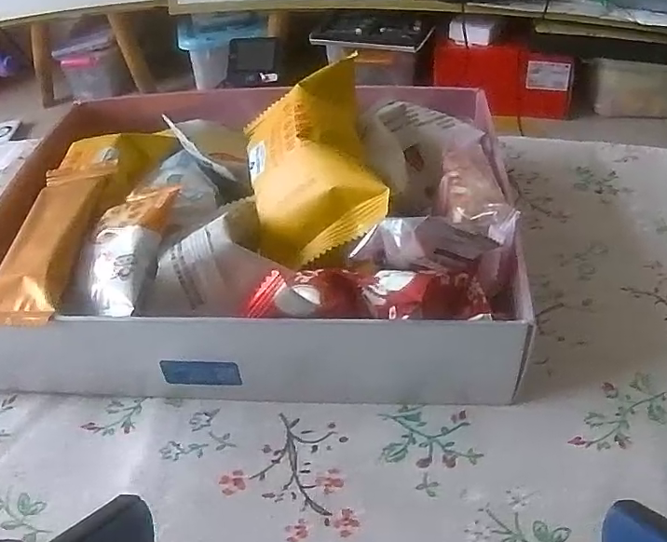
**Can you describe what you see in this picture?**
An open cardboard box full of colourful wrapped packets sits on a floral tablecloth, with storage boxes and other items in the background.

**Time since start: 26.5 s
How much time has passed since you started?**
26.5 seconds have passed since the start.

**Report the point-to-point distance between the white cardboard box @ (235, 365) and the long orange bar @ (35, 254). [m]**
Approx. 0.10 metres.

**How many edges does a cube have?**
A cube has 12 edges.

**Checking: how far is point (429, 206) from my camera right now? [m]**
Approx. 0.33 metres.

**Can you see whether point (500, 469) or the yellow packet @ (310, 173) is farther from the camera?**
The yellow packet @ (310, 173).

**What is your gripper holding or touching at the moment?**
Nothing

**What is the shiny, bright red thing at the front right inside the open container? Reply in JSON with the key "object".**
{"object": "red snack wrapper"}

